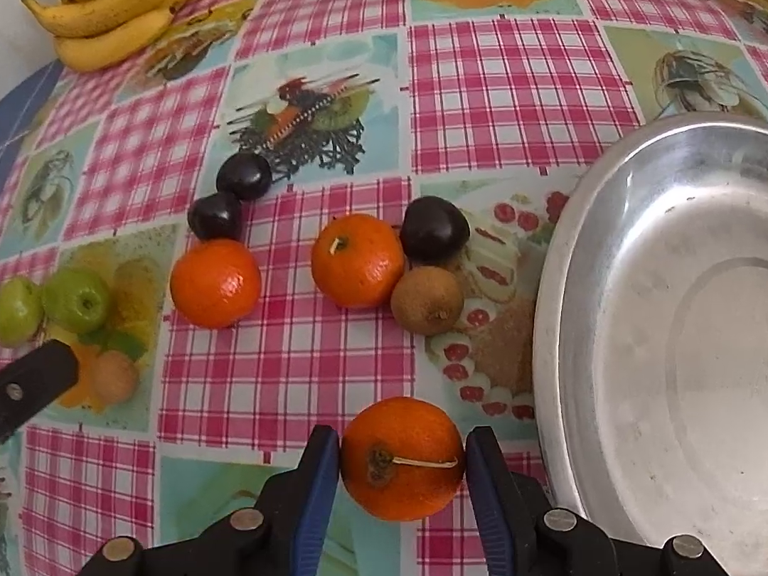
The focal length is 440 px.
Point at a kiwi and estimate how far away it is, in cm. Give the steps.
Pixel: (426, 301)
Edge pixels: (390, 301), (463, 301)
Apparent span = 463 - 390 = 73 px
Physical span: about 2.6 cm
Distance from the camera = focal length * physical span / apparent span = 440 * 2.6 / 73 = 15.7 cm
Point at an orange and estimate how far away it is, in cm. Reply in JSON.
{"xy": [402, 451], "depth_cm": 11.2}
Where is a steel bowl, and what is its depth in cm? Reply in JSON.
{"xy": [734, 368], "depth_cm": 14.4}
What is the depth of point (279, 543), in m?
0.073
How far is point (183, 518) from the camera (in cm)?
16.6
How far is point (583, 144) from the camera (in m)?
0.188
